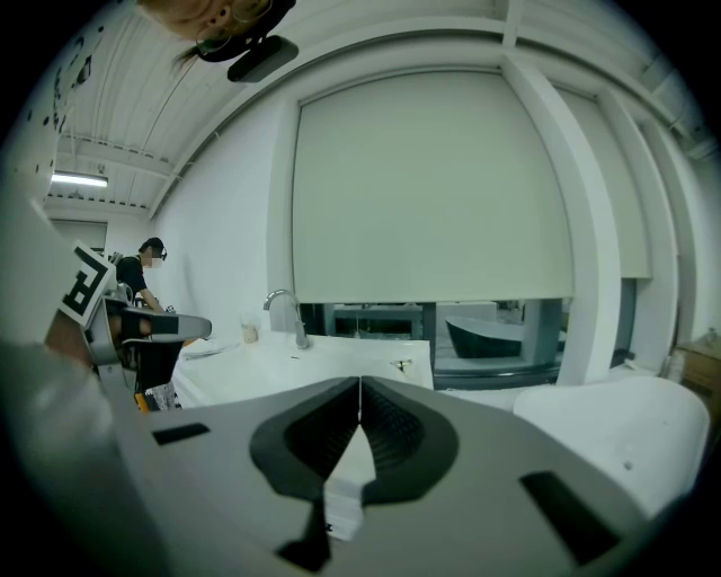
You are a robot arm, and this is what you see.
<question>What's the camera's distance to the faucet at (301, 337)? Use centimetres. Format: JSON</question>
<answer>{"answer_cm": 63.7}</answer>
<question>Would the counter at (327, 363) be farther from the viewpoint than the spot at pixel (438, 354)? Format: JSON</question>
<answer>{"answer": false}</answer>
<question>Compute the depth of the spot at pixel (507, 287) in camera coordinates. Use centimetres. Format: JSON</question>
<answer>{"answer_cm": 60.2}</answer>
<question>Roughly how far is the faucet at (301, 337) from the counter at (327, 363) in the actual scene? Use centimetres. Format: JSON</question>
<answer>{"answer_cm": 15.1}</answer>
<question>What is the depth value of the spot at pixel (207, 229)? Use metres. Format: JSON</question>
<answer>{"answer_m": 0.999}</answer>
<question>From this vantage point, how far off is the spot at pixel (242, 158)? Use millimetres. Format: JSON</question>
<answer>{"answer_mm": 862}</answer>
